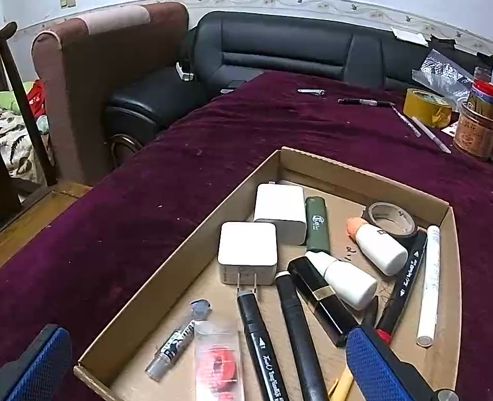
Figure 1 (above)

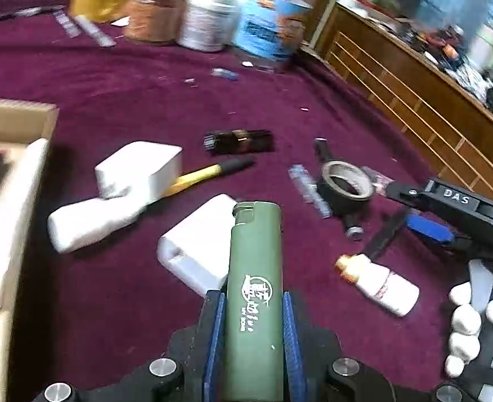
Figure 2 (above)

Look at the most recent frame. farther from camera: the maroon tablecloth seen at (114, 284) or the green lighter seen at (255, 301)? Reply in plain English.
I'd go with the maroon tablecloth.

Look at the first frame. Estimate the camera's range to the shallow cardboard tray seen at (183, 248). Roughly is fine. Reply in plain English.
23 cm from the camera.

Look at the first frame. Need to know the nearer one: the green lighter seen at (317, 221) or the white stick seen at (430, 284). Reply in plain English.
Closer: the white stick

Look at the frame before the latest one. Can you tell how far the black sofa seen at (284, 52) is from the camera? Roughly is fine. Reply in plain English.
Its depth is about 143 cm.

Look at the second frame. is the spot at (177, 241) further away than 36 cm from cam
No.

